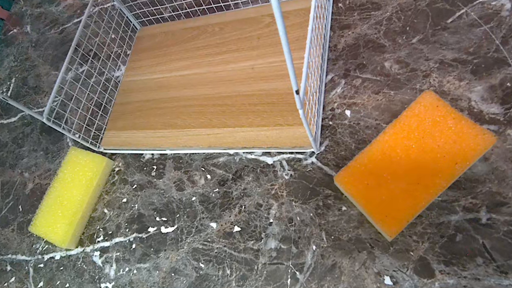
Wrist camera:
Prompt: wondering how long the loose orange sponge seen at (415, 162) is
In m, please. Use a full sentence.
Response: End to end, the loose orange sponge seen at (415, 162) spans about 0.118 m.

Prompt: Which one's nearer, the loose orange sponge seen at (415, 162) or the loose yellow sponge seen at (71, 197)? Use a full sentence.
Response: Between the loose yellow sponge seen at (71, 197) and the loose orange sponge seen at (415, 162), the nearer to the camera turns out to be the loose orange sponge.

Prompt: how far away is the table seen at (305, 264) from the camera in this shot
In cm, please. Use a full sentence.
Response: Along the camera's viewing axis, the table seen at (305, 264) is 25.8 cm out.

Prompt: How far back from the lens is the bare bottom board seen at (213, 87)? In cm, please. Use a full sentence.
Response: The bare bottom board seen at (213, 87) has a depth from the camera of 34.2 cm.

